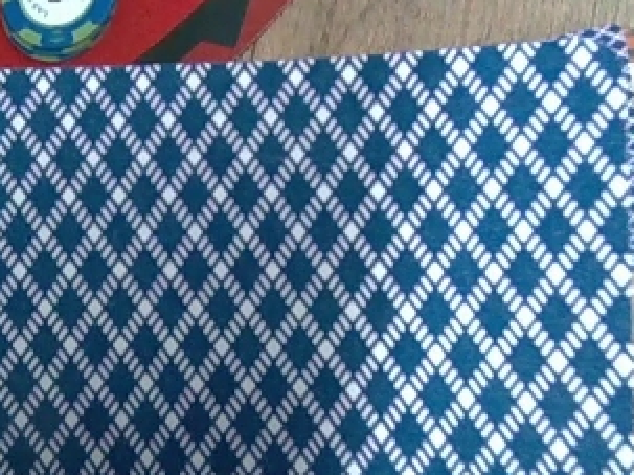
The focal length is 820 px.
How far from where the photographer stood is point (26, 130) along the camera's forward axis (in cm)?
6.3

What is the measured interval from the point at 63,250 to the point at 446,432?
0.104 feet

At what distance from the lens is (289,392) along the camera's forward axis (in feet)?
0.20

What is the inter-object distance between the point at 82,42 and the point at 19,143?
0.20 m

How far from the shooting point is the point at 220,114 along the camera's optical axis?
0.207 ft

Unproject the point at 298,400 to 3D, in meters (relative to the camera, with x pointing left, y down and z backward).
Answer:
(0.002, 0.012, -0.061)

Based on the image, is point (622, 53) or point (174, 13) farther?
point (174, 13)

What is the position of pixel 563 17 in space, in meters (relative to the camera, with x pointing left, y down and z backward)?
(-0.068, -0.061, -0.235)

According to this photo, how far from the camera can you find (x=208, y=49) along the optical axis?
24.7cm

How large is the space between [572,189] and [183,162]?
29mm

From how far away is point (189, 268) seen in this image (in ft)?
0.20

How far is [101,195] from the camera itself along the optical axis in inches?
2.47

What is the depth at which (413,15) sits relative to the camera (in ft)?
0.79

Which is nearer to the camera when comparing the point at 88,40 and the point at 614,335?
the point at 614,335

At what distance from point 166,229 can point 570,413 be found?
32mm

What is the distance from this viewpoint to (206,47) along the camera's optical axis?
0.25 meters

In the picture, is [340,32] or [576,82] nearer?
[576,82]

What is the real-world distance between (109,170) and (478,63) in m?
0.03

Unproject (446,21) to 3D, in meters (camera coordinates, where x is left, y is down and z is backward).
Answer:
(-0.037, -0.062, -0.240)

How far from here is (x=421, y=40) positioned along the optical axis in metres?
0.24
